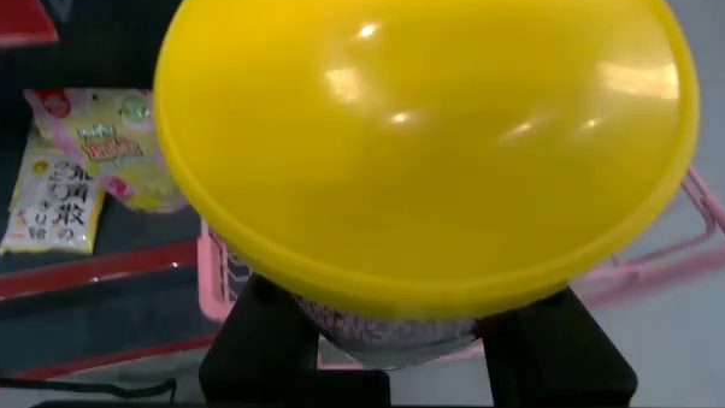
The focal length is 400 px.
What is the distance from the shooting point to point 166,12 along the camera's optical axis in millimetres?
567

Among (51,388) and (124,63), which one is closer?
(124,63)

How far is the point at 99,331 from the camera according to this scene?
3.022 ft

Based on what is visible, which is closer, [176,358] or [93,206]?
[93,206]

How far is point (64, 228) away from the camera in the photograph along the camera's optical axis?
1.898ft

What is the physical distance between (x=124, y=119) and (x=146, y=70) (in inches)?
8.52

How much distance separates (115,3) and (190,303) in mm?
665

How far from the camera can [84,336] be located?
91.7 centimetres

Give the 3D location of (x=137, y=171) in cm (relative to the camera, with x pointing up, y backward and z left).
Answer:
(4.5, -54.1, 31.0)

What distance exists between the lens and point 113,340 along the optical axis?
0.92m

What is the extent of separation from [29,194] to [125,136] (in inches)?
9.36

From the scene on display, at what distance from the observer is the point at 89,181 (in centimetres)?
61.2

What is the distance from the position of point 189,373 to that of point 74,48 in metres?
0.78

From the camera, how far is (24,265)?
576 mm

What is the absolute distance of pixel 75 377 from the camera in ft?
3.08

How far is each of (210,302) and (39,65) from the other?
1.823 ft

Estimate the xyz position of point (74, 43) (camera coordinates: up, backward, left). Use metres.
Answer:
(0.242, -0.587, 0.434)

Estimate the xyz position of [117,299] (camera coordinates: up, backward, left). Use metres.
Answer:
(-0.230, -0.946, 0.590)

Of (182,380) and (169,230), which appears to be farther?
(182,380)

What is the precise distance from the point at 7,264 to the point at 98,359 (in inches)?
17.30

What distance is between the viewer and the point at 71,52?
601mm
